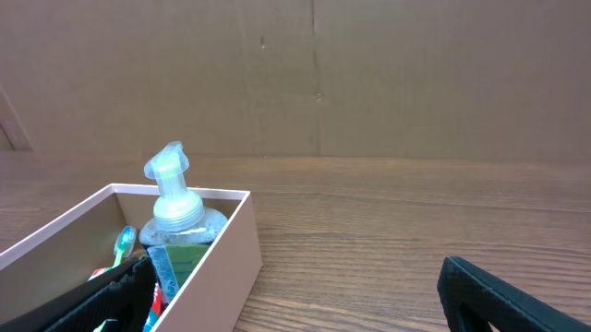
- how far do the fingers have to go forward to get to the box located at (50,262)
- Roughly 16.4 centimetres.
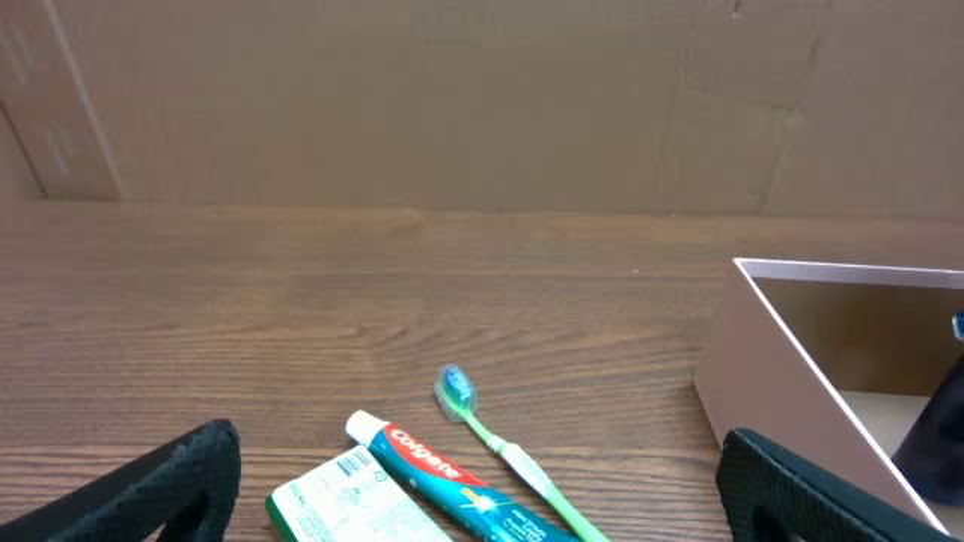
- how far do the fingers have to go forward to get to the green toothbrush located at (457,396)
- Roughly 18.0 centimetres.
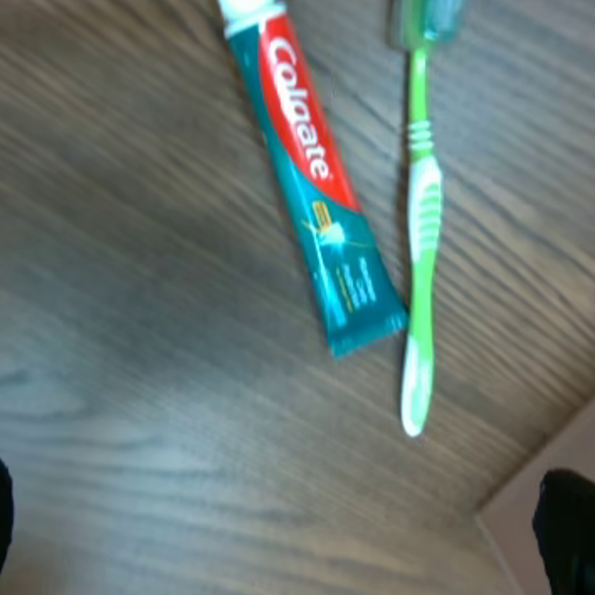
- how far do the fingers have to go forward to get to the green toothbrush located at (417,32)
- Roughly 13.0 centimetres.
